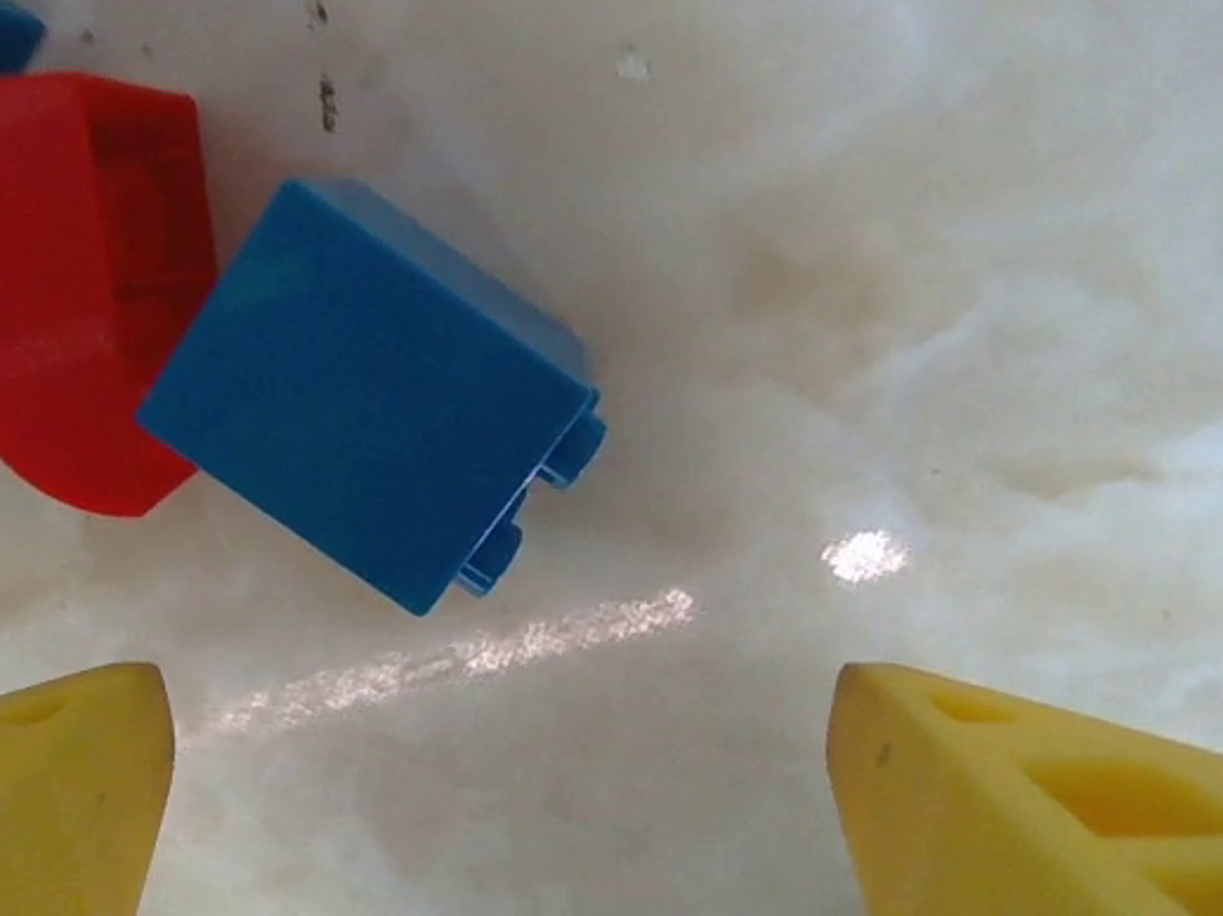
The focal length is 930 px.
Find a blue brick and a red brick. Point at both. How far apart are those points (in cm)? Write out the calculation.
Blue brick: at (367, 385), depth: about 9.7 cm
Red brick: at (60, 312), depth: about 9.8 cm
Difference across the image: about 3.4 cm
Depth difference = 9.8 - 9.7 = 0.1 cm
Total distance = sqrt(difference across the image^2 + depth difference^2) = sqrt(3.4^2 + 0.1^2) = 3.4 cm
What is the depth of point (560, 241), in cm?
12.4
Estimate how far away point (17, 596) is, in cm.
13.9
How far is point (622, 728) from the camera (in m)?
0.14
